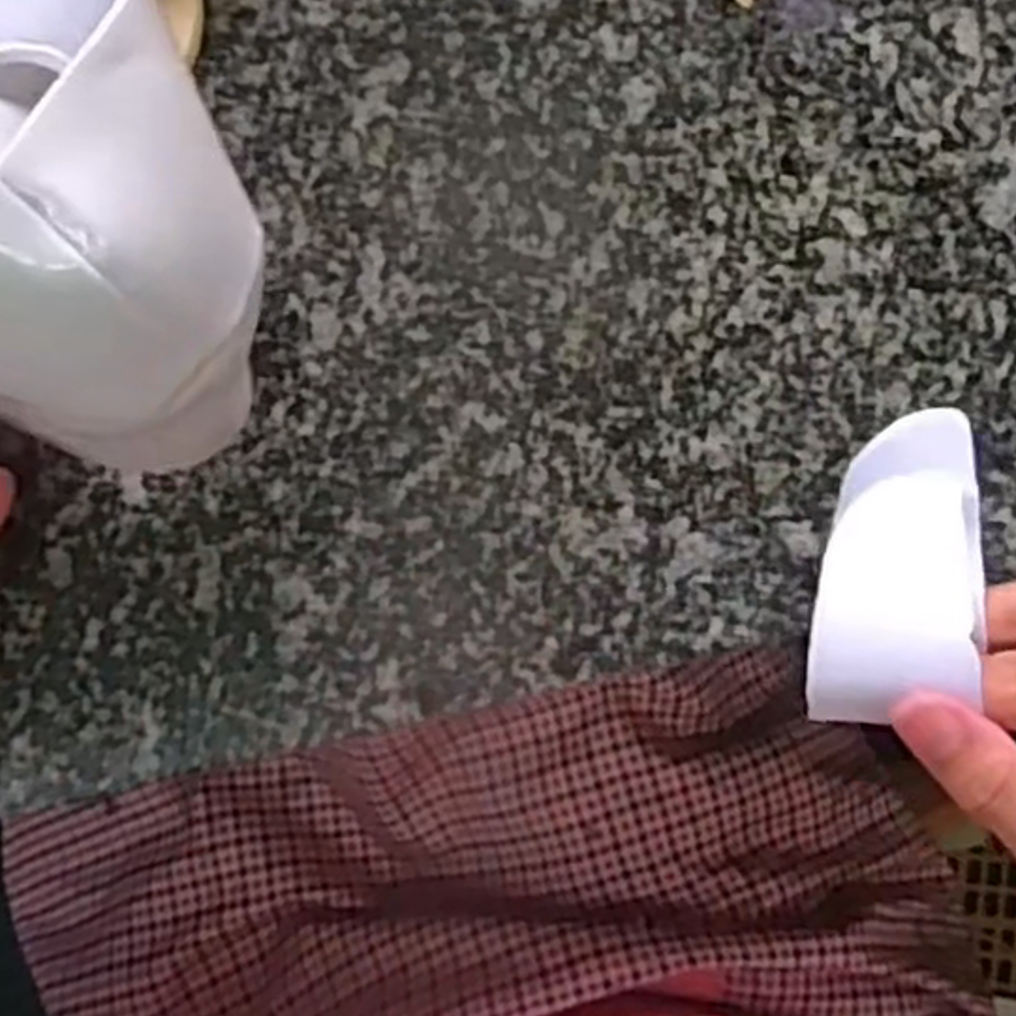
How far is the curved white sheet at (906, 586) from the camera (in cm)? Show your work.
Edge pixels: (890, 424), (890, 721)
Physical span ≈ 7.6 cm
Apparent span = 721 - 424 = 297 px
Focal length ≈ 1280 px
Distance from the camera = focal length · physical span / apparent span = 1280 · 7.6 / 297 = 32.8 cm
